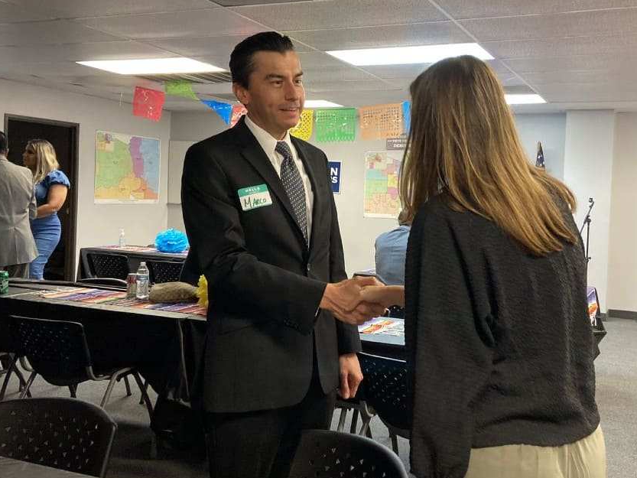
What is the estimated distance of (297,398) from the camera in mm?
1677

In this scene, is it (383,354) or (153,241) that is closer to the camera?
(383,354)

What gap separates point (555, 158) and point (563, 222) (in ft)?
25.9

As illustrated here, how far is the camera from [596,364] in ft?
18.8

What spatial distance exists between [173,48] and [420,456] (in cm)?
517

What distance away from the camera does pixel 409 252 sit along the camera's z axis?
115cm

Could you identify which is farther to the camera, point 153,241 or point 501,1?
point 153,241

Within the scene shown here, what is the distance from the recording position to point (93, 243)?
939 cm

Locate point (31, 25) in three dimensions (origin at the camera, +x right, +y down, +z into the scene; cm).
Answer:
(-206, -154, 523)

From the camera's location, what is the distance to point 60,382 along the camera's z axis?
3.60m

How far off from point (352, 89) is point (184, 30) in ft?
9.06

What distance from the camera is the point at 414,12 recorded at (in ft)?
13.8

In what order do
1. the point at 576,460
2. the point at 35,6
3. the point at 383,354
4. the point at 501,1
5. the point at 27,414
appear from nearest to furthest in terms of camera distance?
the point at 576,460, the point at 27,414, the point at 383,354, the point at 501,1, the point at 35,6

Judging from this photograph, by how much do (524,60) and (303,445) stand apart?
4588 mm

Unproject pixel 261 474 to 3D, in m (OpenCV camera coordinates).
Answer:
(-0.14, 0.57, 1.68)

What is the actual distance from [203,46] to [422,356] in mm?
4886

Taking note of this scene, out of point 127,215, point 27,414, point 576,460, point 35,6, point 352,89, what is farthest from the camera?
point 127,215

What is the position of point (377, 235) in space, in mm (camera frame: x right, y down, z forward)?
(823, -53, 9687)

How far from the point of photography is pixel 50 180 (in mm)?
5714

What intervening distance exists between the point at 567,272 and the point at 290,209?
76 cm

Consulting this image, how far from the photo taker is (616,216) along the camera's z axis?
8278 millimetres

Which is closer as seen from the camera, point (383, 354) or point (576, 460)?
point (576, 460)

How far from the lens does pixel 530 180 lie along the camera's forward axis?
1.14 metres
